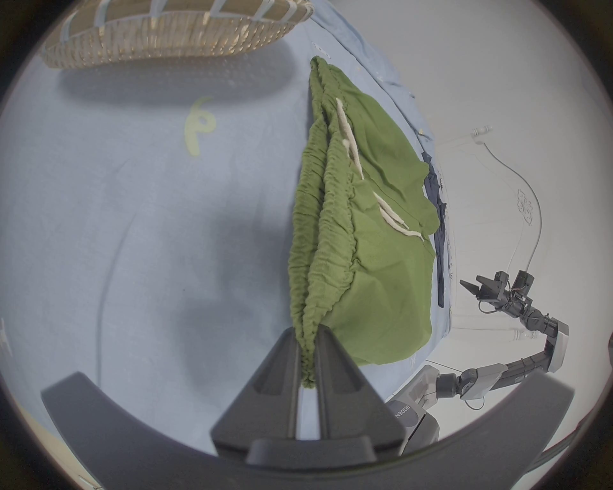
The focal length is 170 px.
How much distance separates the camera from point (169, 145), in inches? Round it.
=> 3
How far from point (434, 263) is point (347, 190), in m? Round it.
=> 0.52
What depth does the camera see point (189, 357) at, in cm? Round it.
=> 7
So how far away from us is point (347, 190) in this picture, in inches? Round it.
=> 5
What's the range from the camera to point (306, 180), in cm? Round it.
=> 12
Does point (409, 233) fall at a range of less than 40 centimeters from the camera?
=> Yes
